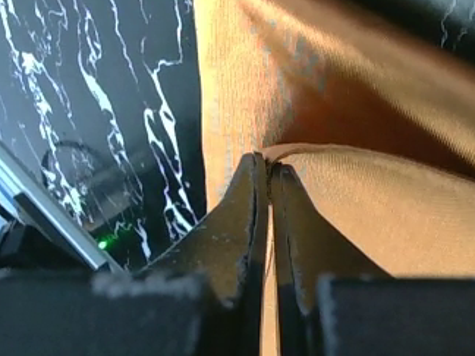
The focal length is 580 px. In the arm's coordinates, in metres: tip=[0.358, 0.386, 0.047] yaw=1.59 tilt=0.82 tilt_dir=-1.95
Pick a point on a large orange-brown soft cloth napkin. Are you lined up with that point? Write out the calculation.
Large orange-brown soft cloth napkin: at (452, 176)
Going straight down, the gripper lands at: (312, 141)
Gap right in the image ~ 0.041 m
Gap up in the image ~ 0.011 m (measured in the arm's xy plane; from this camera angle, the point appears below the landing spot)
Image right, in the arm's axes = (cos(yaw), sin(yaw)) = (cos(1.59), sin(1.59)) = (-0.019, 1.000)
Image up, in the arm's axes = (-sin(yaw), cos(yaw)) = (-1.000, -0.019)
Move = gap right * image right + gap up * image up = 0.041 * (-0.019, 1.000) + 0.011 * (-1.000, -0.019) = (-0.012, 0.041) m
New position = tip + move = (0.358, 0.386) + (-0.012, 0.041) = (0.346, 0.427) m
Distance to move = sqrt((-0.012)**2 + 0.041**2) = 0.043 m
Lined up (within 0.02 m)? 0.043 >= 0.02, so no
